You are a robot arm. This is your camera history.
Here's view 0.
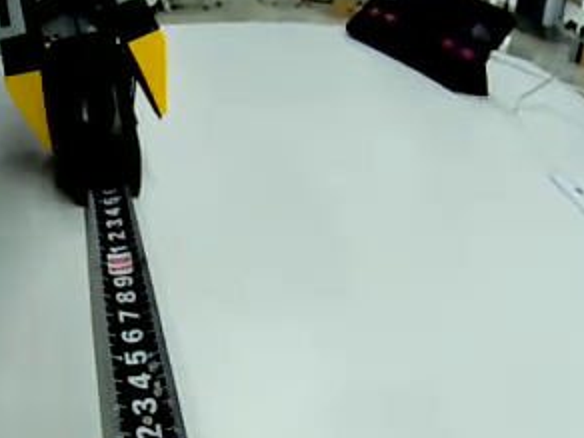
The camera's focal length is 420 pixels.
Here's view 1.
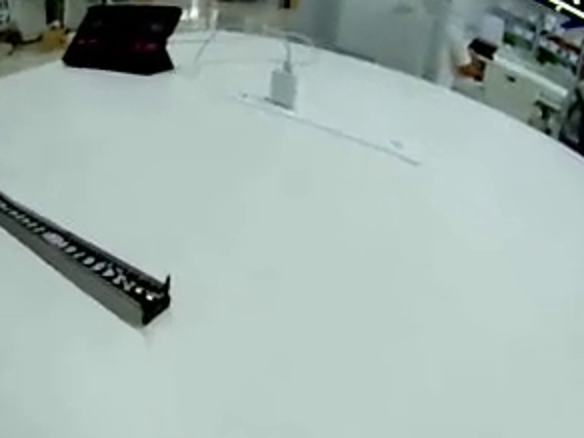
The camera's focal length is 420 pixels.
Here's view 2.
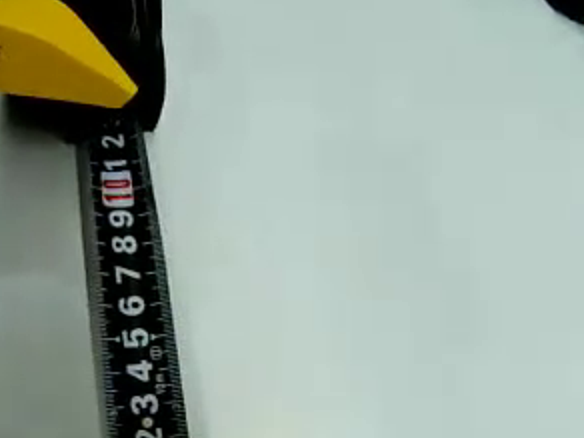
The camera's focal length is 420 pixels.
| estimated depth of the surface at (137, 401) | 0.103 m. |
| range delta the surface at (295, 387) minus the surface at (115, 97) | 0.024 m. |
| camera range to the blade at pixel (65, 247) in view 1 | 0.259 m. |
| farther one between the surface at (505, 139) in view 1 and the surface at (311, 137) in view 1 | The surface at (505, 139) in view 1. |
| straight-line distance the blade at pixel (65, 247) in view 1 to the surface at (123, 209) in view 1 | 0.069 m. |
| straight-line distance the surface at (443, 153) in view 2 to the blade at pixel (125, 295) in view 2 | 0.149 m. |
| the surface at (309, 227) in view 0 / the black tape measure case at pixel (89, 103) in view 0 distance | 0.131 m. |
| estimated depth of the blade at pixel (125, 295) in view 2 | 0.112 m. |
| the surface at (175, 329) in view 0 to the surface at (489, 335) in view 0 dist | 0.148 m. |
